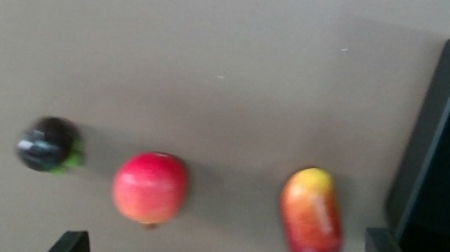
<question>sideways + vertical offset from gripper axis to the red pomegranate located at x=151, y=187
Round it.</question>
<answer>11 cm left and 10 cm down</answer>
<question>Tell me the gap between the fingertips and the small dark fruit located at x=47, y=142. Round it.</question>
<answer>42 cm</answer>
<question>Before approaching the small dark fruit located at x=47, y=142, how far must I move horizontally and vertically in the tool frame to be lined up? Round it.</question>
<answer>23 cm left and 6 cm down</answer>
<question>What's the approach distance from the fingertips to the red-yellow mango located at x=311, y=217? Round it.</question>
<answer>33 cm</answer>
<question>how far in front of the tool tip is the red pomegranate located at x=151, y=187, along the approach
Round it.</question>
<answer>32 cm</answer>
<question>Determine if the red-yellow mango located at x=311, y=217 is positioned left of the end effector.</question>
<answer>No</answer>
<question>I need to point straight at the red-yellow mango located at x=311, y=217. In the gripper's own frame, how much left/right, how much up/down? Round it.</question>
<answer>7 cm right and 13 cm down</answer>
